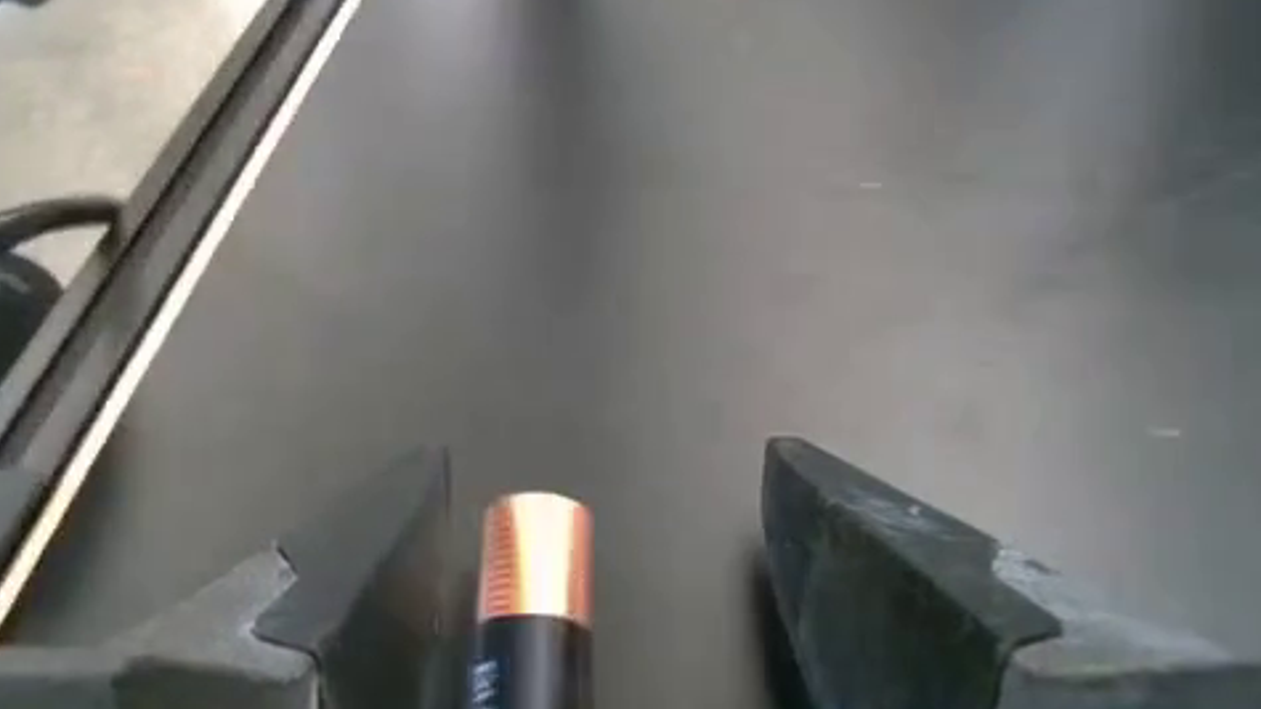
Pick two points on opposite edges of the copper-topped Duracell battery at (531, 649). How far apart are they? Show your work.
Physical span ≈ 1.4 cm
Edge pixels: (473, 649), (588, 649)
Span in the image = 588 - 473 = 115 px
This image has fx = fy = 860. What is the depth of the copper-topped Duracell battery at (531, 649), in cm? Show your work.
Distance from the camera = focal length × physical span / span in the image = 860 × 1.4 / 115 = 10.5 cm
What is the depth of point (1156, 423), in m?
0.128
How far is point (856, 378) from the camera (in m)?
0.138
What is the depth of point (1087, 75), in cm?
17.8
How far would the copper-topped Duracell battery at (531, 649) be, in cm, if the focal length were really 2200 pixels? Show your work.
Distance from the camera = focal length × physical span / span in the image = 2200 × 1.4 / 115 = 26.8 cm
